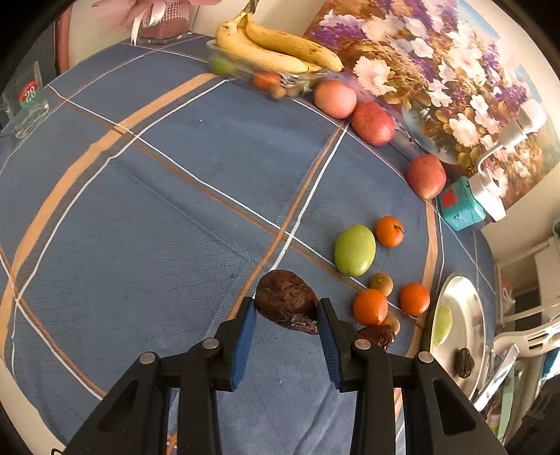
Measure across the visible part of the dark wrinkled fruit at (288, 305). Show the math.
Actual size ≈ 3.0 cm
Endpoints: (281, 326), (299, 277)
Size in the image = √((299 - 281)² + (326 - 277)²) = 52 px
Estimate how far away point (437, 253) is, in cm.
27.7
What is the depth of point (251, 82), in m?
0.259
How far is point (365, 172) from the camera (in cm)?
27.7
